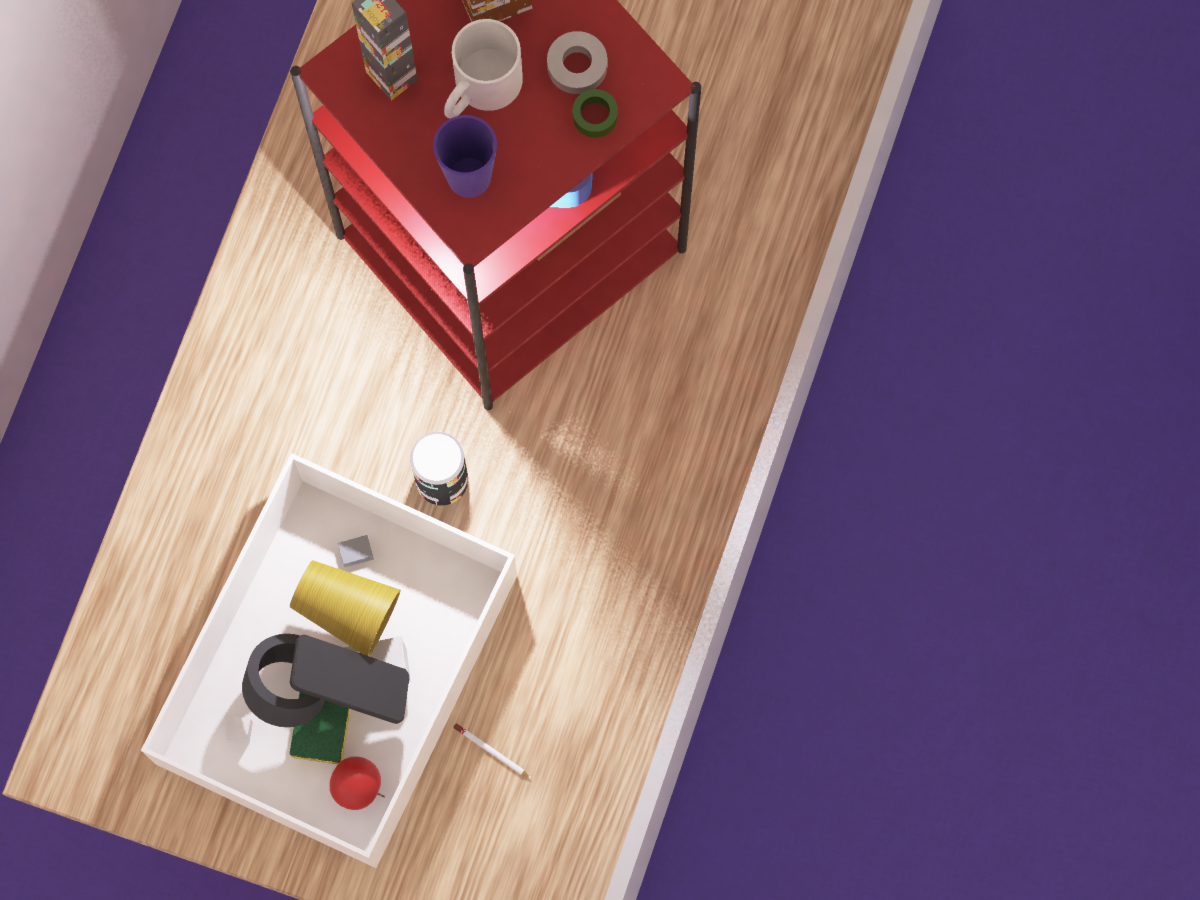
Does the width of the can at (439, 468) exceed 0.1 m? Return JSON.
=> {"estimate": false}
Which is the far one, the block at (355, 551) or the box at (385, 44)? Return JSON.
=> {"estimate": "block"}
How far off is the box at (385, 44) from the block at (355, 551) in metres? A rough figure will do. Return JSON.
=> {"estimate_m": 0.8}
